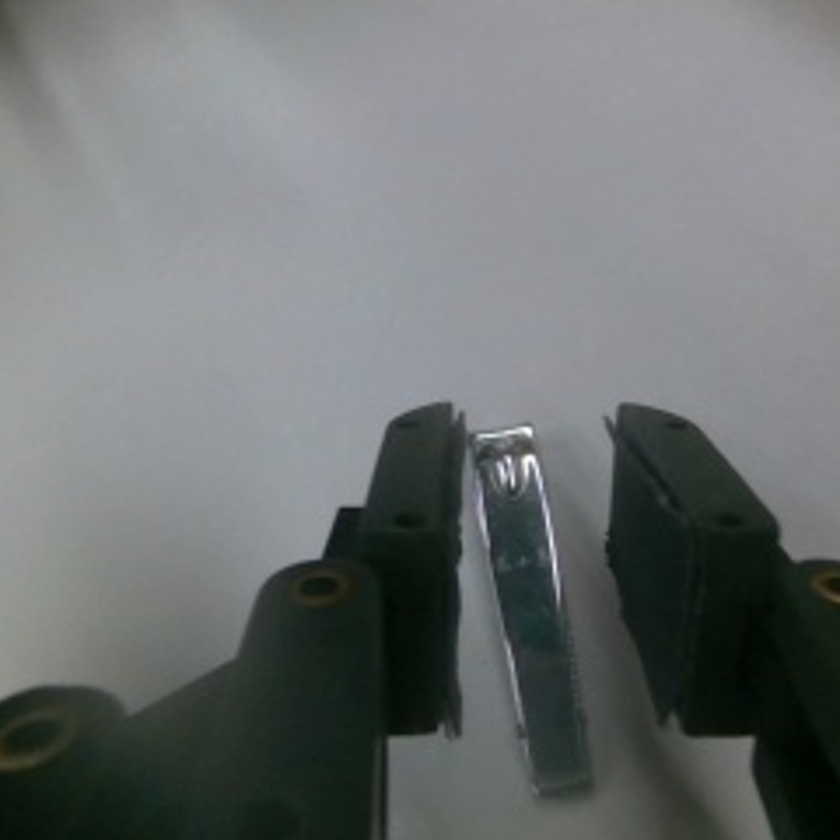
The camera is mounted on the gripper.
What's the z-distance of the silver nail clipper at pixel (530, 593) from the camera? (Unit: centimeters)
around 10.0 cm
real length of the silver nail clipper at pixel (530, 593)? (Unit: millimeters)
around 54 mm
